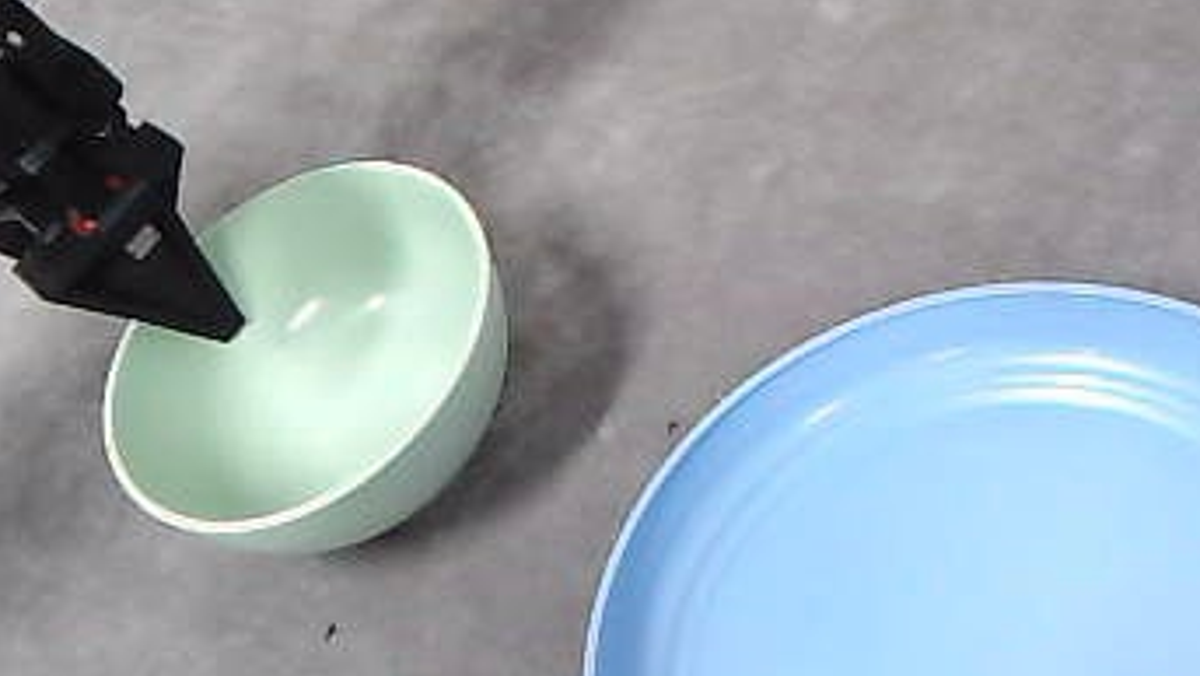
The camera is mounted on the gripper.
Is the green bowl near (306,432) more than 30 cm in width? (yes/no)
Answer:
no
I'm trying to tell which is farther from the camera, the blue plate near (998,509) or the green bowl near (306,432). Answer in a sentence.
Answer:
The green bowl is further.
Based on this photo, what's the distance between the green bowl near (306,432) and the blue plate near (998,509)? A rough figure will do. Tell me briefly.
Answer:
roughly 22 cm
